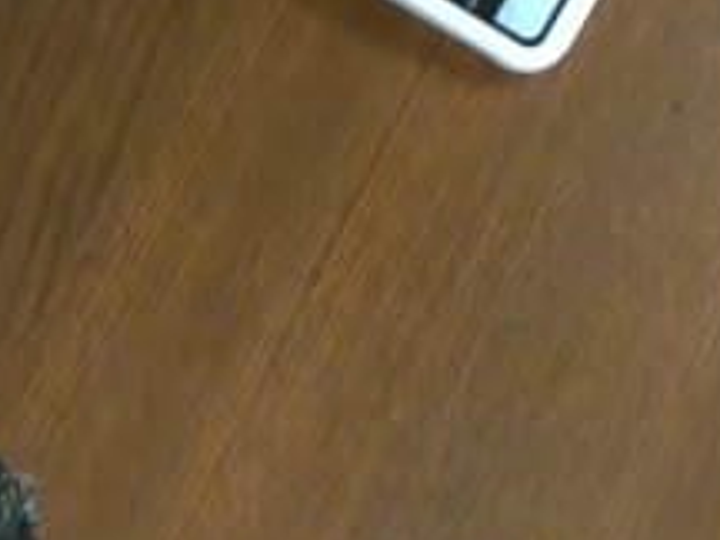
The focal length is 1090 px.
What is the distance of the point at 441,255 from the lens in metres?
0.299

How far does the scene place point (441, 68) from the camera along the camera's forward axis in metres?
0.297

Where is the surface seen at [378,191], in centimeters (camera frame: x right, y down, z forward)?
(0.6, -2.2, 30.0)

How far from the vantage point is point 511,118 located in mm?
296

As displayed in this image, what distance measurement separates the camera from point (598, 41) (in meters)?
0.292

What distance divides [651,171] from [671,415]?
0.222 feet

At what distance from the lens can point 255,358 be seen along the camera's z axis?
305mm

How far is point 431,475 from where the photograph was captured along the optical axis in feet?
0.987

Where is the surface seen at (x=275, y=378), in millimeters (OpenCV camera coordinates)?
(-21, 28, 304)

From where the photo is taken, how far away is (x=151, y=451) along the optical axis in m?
0.308

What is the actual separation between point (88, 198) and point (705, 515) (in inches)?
7.42

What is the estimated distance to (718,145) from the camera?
29.0 cm

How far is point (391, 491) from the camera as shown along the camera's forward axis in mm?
302

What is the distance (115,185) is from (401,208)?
0.077m

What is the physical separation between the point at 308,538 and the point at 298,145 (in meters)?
0.106

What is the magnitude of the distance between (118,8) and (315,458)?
133mm

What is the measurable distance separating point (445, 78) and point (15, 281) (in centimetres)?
12.7

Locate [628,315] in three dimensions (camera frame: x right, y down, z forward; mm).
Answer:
(74, 13, 294)
